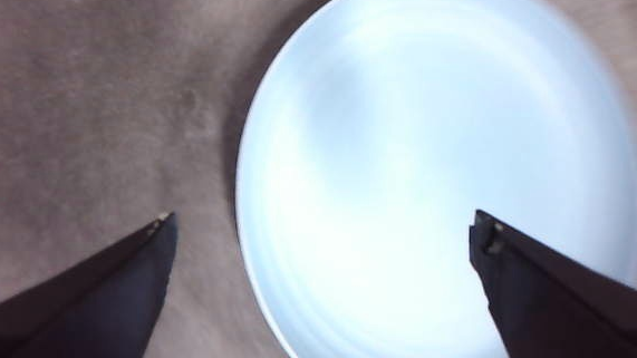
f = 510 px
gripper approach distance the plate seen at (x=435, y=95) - 13 cm
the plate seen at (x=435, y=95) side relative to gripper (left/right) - right
